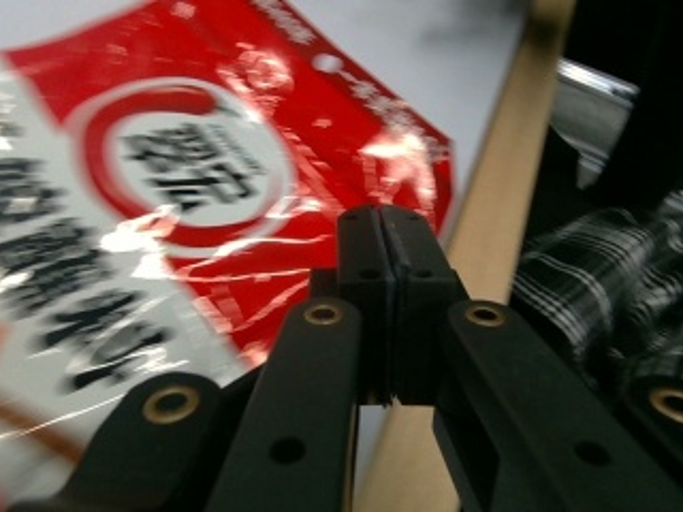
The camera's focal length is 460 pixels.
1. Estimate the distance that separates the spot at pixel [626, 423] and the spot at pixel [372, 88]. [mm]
189 mm
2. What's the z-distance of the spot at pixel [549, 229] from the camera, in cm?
29.4 cm
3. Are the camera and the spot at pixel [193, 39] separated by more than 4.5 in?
Yes
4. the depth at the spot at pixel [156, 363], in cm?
13.0 cm
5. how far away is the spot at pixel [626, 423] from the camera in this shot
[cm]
6.0 cm
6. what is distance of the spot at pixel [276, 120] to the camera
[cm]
19.4 cm
